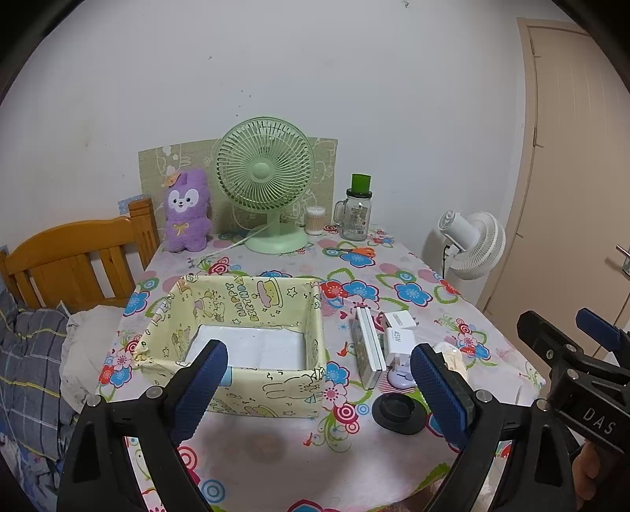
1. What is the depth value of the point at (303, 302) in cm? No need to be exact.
Approx. 34 cm.
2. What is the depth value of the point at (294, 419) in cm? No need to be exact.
Approx. 25 cm.
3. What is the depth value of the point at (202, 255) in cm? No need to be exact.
Approx. 57 cm.
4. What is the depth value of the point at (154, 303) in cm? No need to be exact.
Approx. 40 cm.
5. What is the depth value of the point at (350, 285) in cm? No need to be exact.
Approx. 49 cm.
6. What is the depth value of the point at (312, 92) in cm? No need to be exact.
Approx. 55 cm.
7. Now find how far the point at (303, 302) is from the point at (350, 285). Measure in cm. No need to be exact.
Approx. 18 cm.
